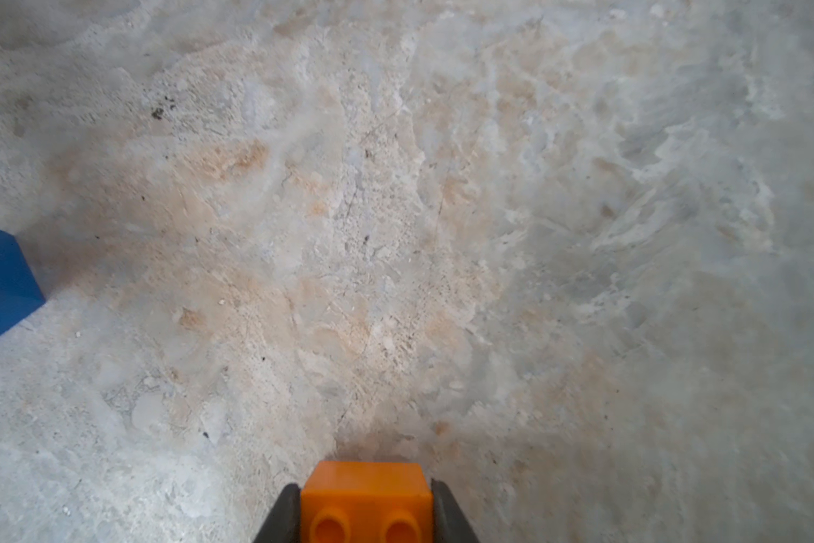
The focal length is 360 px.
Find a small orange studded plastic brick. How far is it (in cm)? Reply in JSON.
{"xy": [365, 503], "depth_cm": 8.1}
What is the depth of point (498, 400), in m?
0.119
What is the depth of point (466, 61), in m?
0.151
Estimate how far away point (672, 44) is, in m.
0.149
